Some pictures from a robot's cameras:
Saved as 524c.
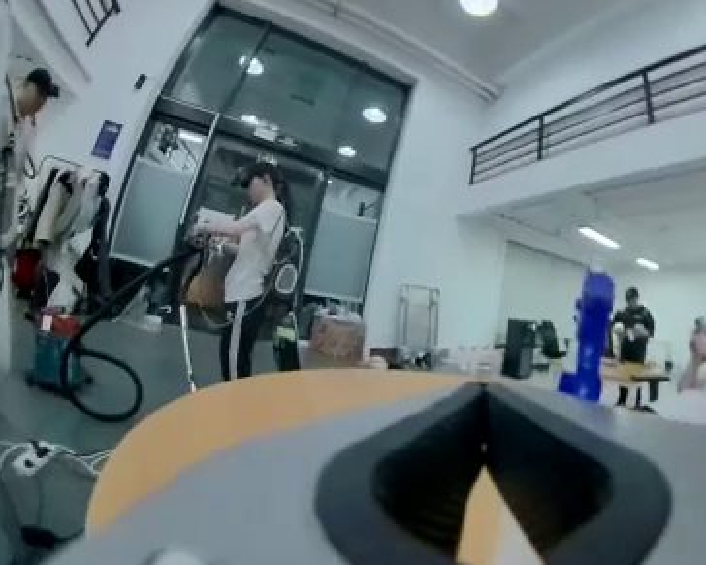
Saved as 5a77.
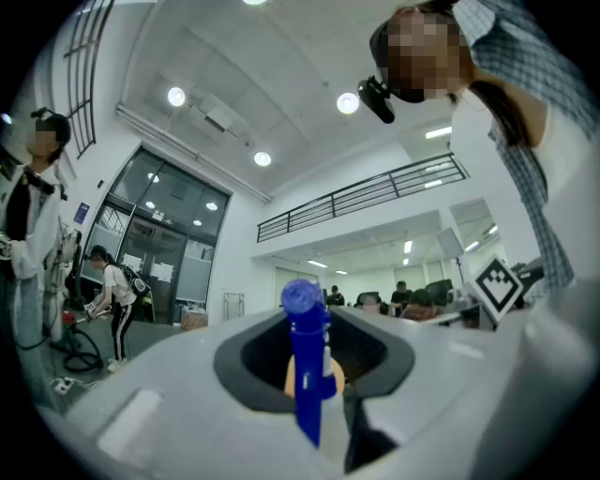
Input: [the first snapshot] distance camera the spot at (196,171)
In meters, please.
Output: 3.03 metres
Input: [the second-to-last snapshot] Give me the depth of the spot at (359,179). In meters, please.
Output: 3.51 metres
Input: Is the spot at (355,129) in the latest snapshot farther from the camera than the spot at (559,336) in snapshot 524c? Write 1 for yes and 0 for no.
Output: 0
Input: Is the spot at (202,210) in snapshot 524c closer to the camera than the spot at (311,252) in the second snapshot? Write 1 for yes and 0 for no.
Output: 1
